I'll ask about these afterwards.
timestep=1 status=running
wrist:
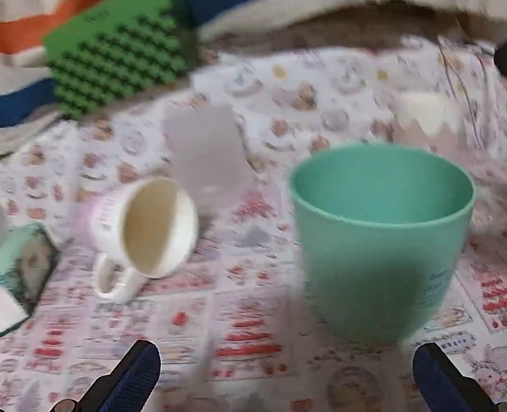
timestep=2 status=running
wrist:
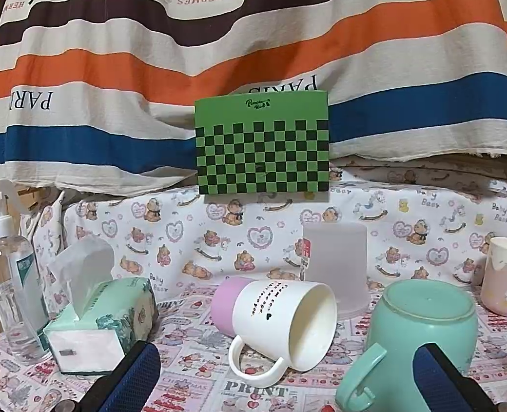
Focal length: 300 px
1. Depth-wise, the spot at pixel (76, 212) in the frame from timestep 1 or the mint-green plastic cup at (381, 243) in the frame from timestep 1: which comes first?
mint-green plastic cup at (381, 243) in the frame from timestep 1
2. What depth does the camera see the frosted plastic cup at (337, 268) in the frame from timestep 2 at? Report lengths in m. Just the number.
0.343
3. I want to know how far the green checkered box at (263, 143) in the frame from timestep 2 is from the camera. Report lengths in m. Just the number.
0.382
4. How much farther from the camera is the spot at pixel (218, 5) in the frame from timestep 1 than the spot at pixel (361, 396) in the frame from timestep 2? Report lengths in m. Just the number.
0.186
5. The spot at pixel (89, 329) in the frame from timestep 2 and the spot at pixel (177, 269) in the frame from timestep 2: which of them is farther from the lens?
spot at pixel (177, 269) in the frame from timestep 2
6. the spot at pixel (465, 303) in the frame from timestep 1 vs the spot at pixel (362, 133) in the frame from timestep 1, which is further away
spot at pixel (362, 133) in the frame from timestep 1
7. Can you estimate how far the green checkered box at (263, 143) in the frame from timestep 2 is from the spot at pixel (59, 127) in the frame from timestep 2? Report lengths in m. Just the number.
0.367
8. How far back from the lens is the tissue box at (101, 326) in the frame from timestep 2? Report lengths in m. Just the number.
0.235
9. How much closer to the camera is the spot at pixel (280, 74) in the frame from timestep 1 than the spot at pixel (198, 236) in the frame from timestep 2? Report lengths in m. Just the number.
0.092
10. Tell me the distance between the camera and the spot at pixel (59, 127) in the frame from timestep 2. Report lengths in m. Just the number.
0.441
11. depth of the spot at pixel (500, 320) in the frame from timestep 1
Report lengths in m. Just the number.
0.133
